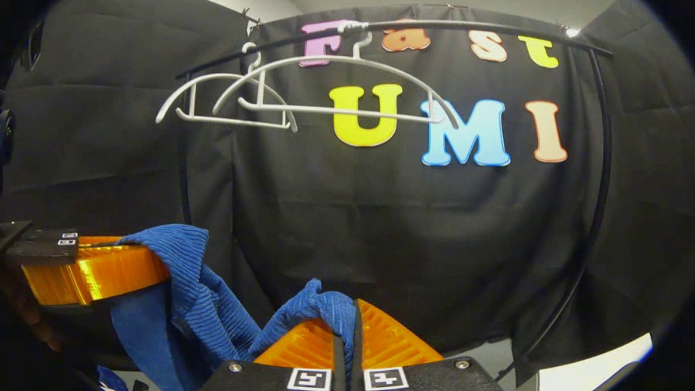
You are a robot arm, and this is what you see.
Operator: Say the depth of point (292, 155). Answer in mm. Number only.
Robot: 1060
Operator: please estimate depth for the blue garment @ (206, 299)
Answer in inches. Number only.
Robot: 5.6
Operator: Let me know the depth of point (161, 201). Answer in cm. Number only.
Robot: 77.0
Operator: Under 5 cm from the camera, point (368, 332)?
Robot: No
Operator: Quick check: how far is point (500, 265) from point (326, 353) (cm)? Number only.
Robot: 99.7
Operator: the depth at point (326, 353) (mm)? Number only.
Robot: 87
